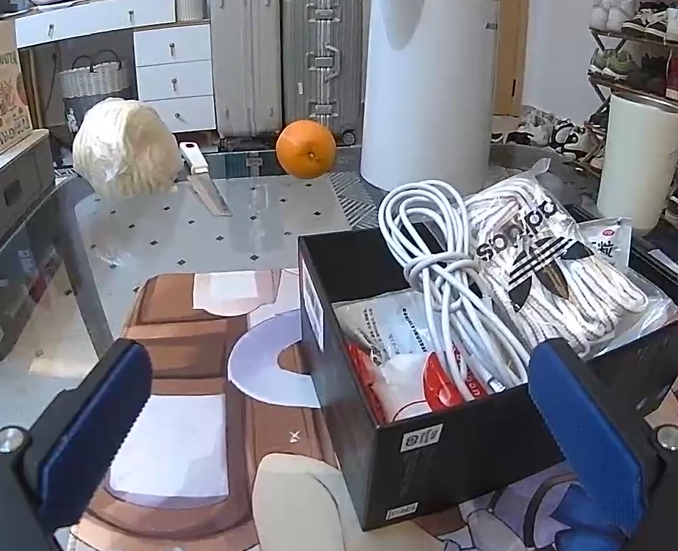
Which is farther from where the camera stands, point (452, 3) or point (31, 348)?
point (452, 3)

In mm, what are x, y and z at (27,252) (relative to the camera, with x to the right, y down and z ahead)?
(-282, -10, 338)

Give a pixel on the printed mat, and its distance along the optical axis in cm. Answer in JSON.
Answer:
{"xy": [212, 457], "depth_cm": 19.0}

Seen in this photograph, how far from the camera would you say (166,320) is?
272mm

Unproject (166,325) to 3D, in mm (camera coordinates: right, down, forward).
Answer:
(-108, 34, 268)

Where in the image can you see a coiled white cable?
(438, 266)

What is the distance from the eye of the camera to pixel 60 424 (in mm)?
70

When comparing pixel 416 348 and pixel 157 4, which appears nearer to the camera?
pixel 416 348

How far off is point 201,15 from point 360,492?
1.971 m

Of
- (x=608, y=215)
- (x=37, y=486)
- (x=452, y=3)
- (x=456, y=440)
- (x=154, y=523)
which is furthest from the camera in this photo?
(x=608, y=215)

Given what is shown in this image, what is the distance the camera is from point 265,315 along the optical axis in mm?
281

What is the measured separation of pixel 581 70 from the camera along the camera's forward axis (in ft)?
6.194

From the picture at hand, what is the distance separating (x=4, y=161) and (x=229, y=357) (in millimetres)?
949

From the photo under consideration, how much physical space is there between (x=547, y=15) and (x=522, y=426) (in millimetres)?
2628

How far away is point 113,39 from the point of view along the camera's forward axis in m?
1.688

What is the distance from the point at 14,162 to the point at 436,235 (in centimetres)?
103.9

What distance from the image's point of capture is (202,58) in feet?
5.514

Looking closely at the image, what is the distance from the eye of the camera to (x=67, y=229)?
374mm

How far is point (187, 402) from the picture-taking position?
218 mm
